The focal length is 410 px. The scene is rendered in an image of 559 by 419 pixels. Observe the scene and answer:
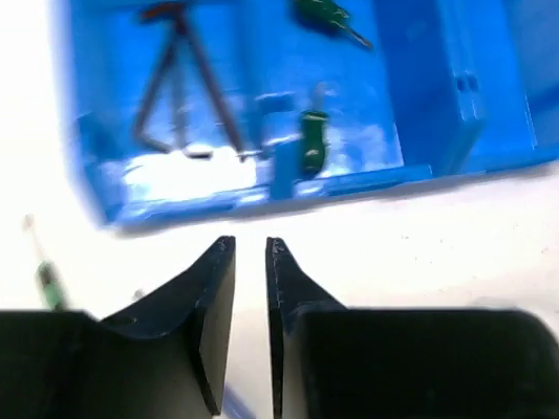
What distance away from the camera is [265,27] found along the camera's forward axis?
30.4cm

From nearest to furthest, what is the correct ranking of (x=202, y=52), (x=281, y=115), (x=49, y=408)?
1. (x=49, y=408)
2. (x=281, y=115)
3. (x=202, y=52)

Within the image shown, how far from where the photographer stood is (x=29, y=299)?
0.368m

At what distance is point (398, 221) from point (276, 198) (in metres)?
0.147

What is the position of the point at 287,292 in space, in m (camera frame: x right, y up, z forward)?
(0.002, -0.019, 0.092)

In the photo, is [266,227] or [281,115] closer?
[281,115]

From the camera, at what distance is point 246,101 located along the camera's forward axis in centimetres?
40.2

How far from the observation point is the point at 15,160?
37.5cm

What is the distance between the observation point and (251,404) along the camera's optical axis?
389mm

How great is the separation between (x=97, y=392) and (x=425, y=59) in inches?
14.95

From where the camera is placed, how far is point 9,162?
1.227 feet

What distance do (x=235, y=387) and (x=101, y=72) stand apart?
31.3 cm

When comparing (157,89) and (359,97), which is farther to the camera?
(359,97)

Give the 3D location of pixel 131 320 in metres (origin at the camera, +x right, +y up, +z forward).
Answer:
(-0.027, -0.020, 0.074)

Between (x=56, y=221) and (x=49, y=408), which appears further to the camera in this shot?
(x=56, y=221)

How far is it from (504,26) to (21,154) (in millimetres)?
521

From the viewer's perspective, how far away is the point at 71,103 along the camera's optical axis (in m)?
0.280

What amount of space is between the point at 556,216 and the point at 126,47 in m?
0.482

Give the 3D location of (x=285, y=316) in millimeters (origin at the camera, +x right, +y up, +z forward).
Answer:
(1, -20, 78)

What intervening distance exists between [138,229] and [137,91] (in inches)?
5.31

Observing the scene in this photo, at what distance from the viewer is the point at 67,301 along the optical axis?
37.3 cm

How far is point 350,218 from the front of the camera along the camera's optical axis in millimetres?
418

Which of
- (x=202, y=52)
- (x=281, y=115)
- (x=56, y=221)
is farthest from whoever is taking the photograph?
(x=202, y=52)
